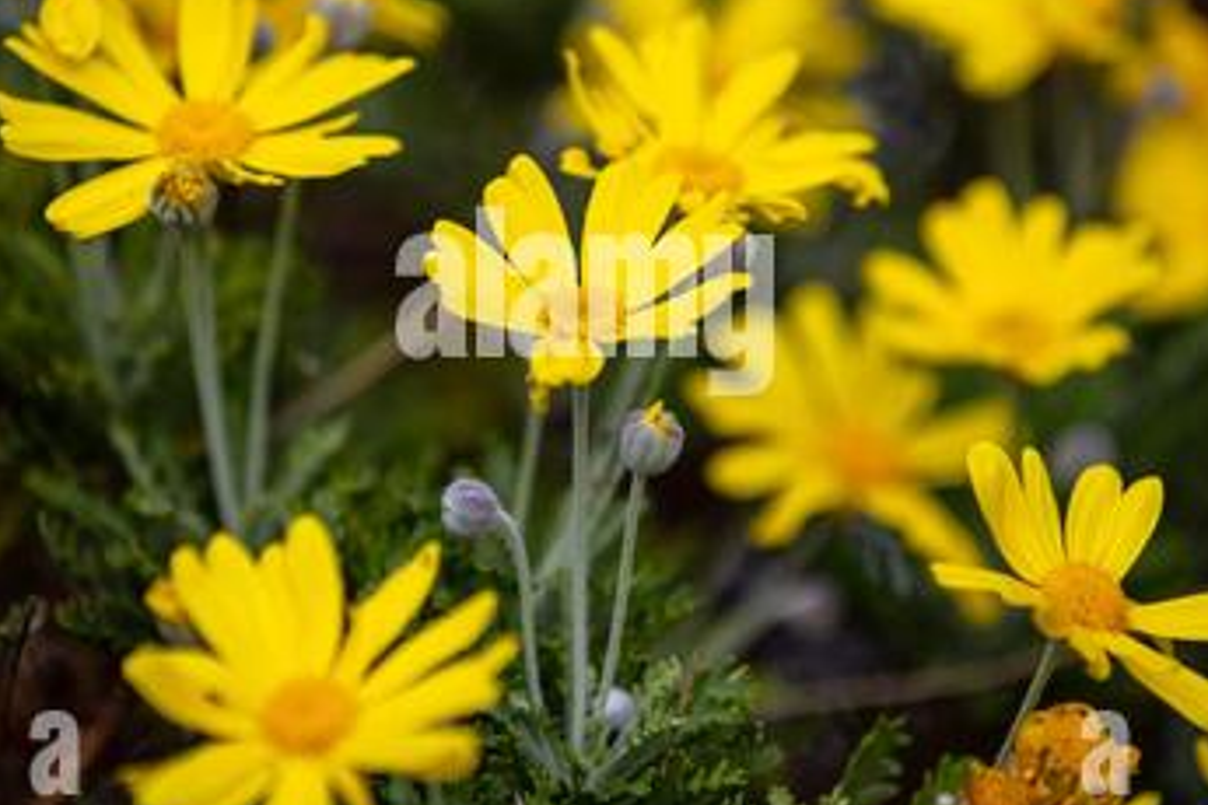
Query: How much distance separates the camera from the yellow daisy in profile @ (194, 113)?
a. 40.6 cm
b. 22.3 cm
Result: a
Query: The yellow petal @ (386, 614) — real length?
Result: 1.9 cm.
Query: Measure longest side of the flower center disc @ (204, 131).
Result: 1.2 cm.
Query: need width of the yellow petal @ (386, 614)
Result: 0.6 cm.
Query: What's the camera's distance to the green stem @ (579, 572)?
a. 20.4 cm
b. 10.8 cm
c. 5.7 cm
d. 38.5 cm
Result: d
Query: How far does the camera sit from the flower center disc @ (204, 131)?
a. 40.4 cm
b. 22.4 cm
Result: a
